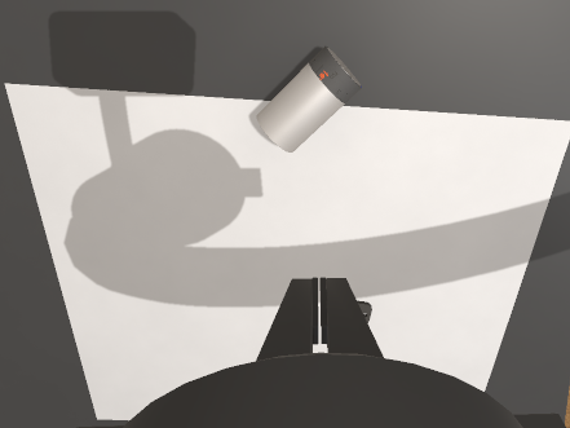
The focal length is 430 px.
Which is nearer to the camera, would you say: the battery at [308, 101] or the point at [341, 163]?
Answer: the battery at [308, 101]
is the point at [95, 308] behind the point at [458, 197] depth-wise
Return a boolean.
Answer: true
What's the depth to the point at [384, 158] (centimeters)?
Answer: 30.2 cm
